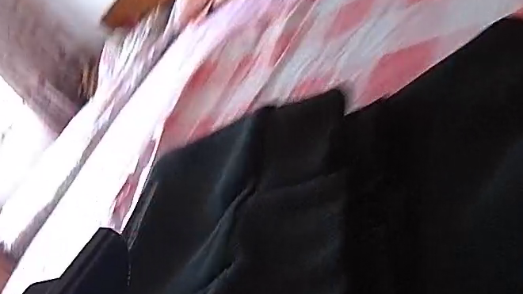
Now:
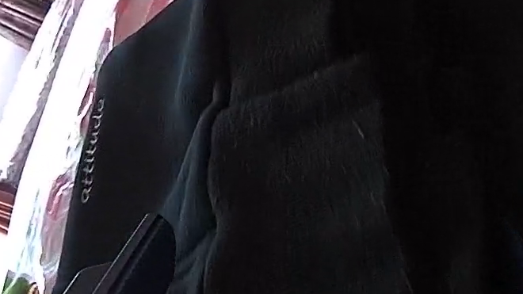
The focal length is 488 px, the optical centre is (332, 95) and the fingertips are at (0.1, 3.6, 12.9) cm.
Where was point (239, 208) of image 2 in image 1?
[250, 251]
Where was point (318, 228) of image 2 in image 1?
[298, 255]
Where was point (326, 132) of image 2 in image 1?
[312, 213]
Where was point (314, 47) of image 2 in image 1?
[314, 165]
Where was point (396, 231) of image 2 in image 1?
[341, 257]
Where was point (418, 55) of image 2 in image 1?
[376, 175]
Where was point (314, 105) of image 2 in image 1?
[307, 198]
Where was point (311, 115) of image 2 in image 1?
[305, 203]
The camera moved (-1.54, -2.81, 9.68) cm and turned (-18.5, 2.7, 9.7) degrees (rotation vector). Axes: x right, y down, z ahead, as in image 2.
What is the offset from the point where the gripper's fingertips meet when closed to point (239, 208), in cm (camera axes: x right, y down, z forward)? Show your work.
Match in image 1: (250, 251)
Lens distortion: small
Without the rotation = (250, 251) rotated by (18.5, -2.7, -9.7) degrees = (244, 102)
Parallax in y = 102 - 208 = -106 px
Pixels from centre = 102 - 95 = 7 px
Depth = (focal length * move down - pixels from centre * move ahead) / parallax = (488 * (-2.81) - 7 * 9.68) / (-106) = (-1371.28 - 67.76) / (-106) = -1439.04 / (-106) = 13.6 cm
Right of the camera: about -2.7 cm
Down from the camera: about 3.3 cm
Offset = (right, down, depth) - fingertips = (-2.7, 3.3, 13.6) - (0.1, 3.6, 12.9) = (-2.8, -0.3, 0.7) cm
Is that point where the fingertips would close? maybe
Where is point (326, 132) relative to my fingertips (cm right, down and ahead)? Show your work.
Match in image 1: (312, 213)
Lens distortion: small
Without the rotation = (312, 213) rotated by (18.5, -2.7, -9.7) degrees = (296, 57)
Parallax in y = 57 - 132 = -75 px
Pixels from centre = 57 - 95 = -38 px
Depth = (focal length * move down - pixels from centre * move ahead) / parallax = (488 * (-2.81) - (-38) * 9.68) / (-75) = (-1371.28 - (-367.84)) / (-75) = -1003.44 / (-75) = 13.4 cm
Right of the camera = (x - centre x) * depth / focal length = (326 - 332) * 13.4 / 488 = -0.2 cm
Down from the camera = (y - centre y) * depth / focal length = (132 - 95) * 13.4 / 488 = 1.0 cm
Offset = (right, down, depth) - fingertips = (-0.2, 1.0, 13.4) - (0.1, 3.6, 12.9) = (-0.3, -2.6, 0.5) cm
Is that point where the fingertips would close? no
